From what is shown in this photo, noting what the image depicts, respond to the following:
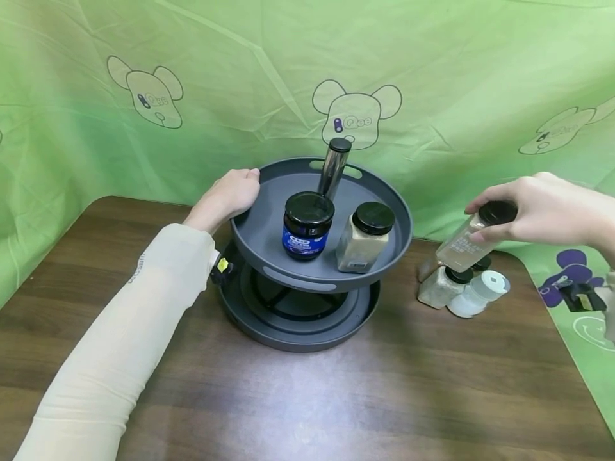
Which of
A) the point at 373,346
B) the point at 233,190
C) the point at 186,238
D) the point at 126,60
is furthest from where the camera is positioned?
the point at 373,346

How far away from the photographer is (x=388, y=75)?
38.5 centimetres

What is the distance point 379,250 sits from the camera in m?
0.346

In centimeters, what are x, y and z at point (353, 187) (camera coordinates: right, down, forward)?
(7.3, -7.7, 48.3)

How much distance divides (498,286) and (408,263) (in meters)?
0.177

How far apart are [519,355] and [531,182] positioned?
423mm

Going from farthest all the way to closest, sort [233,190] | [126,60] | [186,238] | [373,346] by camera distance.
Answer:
[373,346] > [126,60] > [233,190] > [186,238]

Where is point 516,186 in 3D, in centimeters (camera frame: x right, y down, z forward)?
(20.3, -4.8, 29.9)

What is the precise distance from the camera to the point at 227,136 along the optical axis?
1.602ft

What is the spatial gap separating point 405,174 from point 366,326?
12.04 inches

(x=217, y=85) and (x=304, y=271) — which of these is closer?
(x=304, y=271)

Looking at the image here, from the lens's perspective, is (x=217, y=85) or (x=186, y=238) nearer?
(x=186, y=238)

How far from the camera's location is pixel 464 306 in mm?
564

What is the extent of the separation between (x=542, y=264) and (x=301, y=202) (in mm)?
631

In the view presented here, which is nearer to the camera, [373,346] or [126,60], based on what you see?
[126,60]

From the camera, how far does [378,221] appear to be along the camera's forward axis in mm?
309

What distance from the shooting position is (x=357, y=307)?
1.834 ft

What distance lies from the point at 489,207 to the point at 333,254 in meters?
0.191

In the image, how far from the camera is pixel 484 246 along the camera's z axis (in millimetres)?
356

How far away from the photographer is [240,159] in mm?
527

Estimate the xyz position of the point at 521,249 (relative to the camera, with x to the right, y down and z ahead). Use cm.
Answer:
(48.5, 4.9, 69.8)

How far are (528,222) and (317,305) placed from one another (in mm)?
355

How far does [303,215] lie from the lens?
32.6 cm
